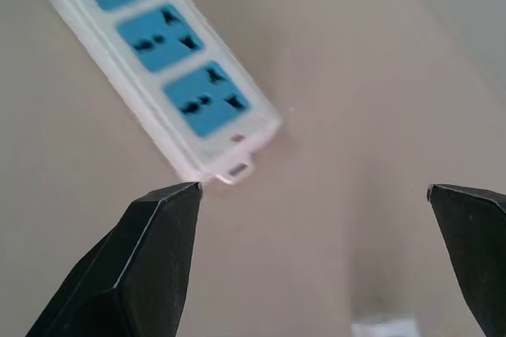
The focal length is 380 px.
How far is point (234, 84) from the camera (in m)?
0.203
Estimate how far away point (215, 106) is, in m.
0.195
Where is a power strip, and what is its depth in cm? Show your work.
Pixel: (192, 95)
Endpoints: (105, 73), (195, 6)
Apparent size = √((195 − 105)² + (73 − 6)²) = 112 px
Physical size ≈ 6.2 cm
Depth = focal length × physical size ÷ apparent size = 380 × 6.2 ÷ 112 = 21.0 cm
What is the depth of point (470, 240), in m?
0.083
